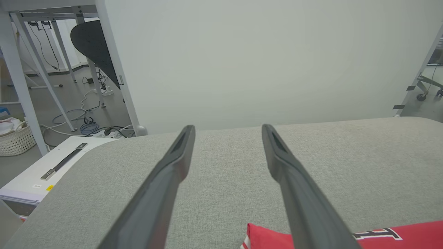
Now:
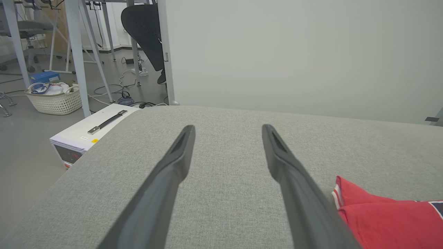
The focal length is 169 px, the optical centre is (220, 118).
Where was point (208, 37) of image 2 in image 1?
[165, 54]
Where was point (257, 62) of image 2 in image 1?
[221, 75]
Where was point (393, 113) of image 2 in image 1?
[362, 107]
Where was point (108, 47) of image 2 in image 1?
[66, 68]
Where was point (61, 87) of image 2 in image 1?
[11, 123]
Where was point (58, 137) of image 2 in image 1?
[6, 190]
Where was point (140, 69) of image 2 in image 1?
[104, 88]
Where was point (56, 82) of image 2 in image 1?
[4, 119]
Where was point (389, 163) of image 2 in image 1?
[369, 176]
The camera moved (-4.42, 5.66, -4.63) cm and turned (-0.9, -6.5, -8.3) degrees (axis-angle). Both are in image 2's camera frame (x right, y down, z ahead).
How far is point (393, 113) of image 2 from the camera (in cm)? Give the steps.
Same point in image 1: (362, 107)
Lens distortion: too large to triangulate
Estimated depth ~ 70.0 cm
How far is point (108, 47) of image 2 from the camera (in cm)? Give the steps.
Same point in image 1: (66, 68)
Lens distortion: too large to triangulate
Estimated depth ~ 256.2 cm
